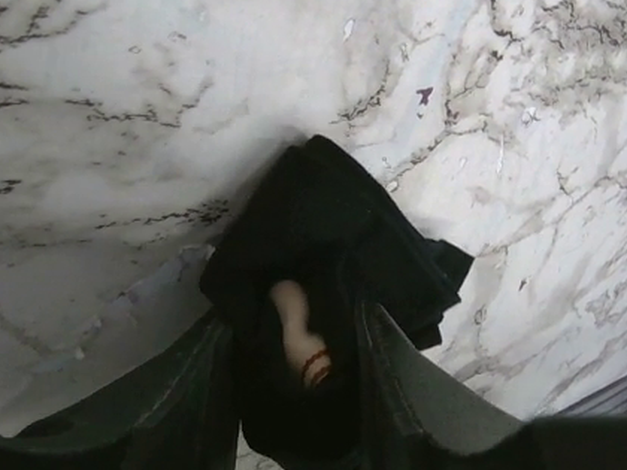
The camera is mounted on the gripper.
A string stretched from the spot at (479, 290) to the spot at (84, 42) would measure 7.9 inches.
Looking through the camera, the spot at (548, 133) is about 8.8 inches away.
Taking depth into account, the spot at (348, 79) and the spot at (163, 424) are 3.7 inches apart.
The spot at (52, 127) and the spot at (548, 133) sit about 7.2 inches from each other.
Relative to the camera, the spot at (14, 235) sits at a depth of 4.3 inches.
The estimated depth of the spot at (84, 42) from the camera is 3.9 inches.
From the look of it, the spot at (52, 127) is 4.1 inches from the camera.
